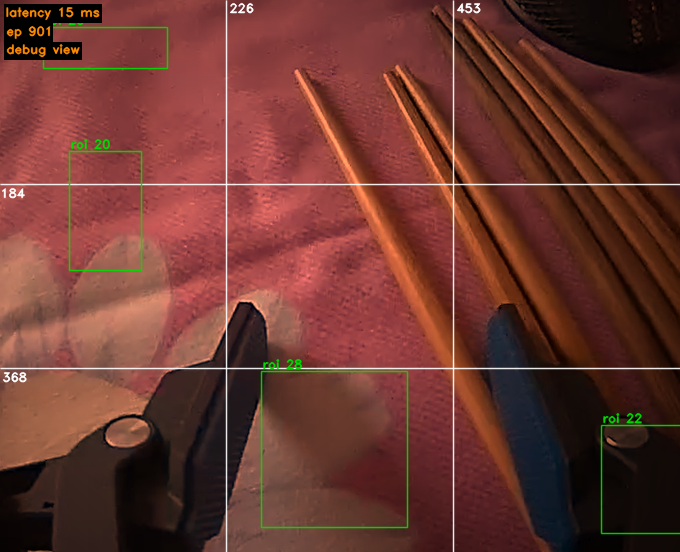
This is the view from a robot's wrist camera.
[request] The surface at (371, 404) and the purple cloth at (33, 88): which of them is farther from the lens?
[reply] the purple cloth at (33, 88)
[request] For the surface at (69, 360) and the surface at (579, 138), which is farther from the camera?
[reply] the surface at (579, 138)
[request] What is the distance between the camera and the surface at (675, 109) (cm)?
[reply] ~16.6 centimeters
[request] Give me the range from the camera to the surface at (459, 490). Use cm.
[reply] ~11.4 centimeters
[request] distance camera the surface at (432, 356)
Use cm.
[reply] ~12.8 centimeters
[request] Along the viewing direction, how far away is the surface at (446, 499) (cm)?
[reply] ~11.3 centimeters
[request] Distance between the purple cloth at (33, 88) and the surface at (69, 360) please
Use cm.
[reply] ~9.5 centimeters
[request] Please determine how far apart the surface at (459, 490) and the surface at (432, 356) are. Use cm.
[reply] ~3.1 centimeters
